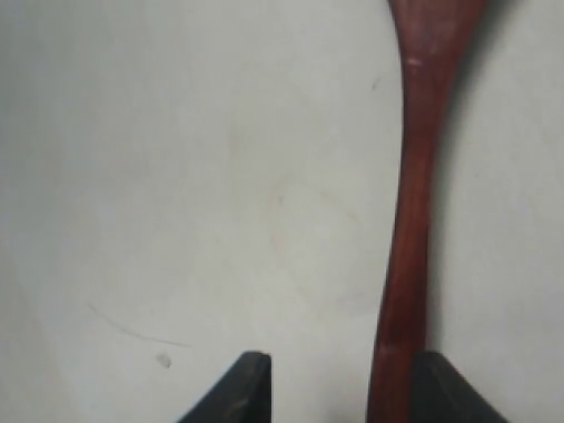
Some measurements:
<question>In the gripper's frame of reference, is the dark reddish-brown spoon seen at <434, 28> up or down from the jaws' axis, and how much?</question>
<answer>74 mm up</answer>
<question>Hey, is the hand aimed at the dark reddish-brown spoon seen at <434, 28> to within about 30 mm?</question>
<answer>no</answer>
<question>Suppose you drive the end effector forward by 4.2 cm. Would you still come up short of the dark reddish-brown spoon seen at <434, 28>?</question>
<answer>no</answer>
